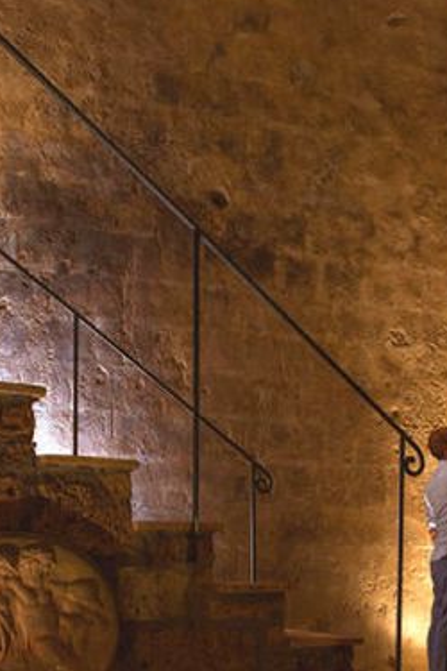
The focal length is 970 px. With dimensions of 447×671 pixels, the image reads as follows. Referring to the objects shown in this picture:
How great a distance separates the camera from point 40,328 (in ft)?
17.9

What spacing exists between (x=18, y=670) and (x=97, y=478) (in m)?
0.61

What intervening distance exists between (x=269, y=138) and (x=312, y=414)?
1850mm

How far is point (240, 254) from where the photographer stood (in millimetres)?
6207

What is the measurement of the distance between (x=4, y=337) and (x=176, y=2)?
251 cm

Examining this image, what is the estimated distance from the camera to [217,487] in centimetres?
578

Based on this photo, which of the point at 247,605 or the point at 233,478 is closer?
the point at 247,605

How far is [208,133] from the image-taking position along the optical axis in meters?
6.27

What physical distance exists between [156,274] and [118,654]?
318cm

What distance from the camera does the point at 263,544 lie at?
5.92 m

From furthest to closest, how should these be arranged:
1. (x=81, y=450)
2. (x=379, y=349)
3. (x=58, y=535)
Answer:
(x=379, y=349)
(x=81, y=450)
(x=58, y=535)

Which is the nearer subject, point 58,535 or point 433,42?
point 58,535

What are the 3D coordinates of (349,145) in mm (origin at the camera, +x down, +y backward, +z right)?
(-1325, -6758, 883)

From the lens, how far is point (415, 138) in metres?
7.04

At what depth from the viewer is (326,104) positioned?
22.1ft

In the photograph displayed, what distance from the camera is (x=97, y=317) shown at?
5673 mm

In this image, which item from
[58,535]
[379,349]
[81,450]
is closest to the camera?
[58,535]

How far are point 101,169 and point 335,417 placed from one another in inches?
85.1

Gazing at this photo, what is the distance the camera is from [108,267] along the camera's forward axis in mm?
5770

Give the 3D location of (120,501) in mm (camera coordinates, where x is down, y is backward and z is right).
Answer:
(533, -3119, -327)

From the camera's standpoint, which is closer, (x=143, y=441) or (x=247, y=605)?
(x=247, y=605)

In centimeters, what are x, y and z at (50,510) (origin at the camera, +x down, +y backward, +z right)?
(54, -301, -53)

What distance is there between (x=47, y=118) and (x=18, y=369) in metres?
1.51
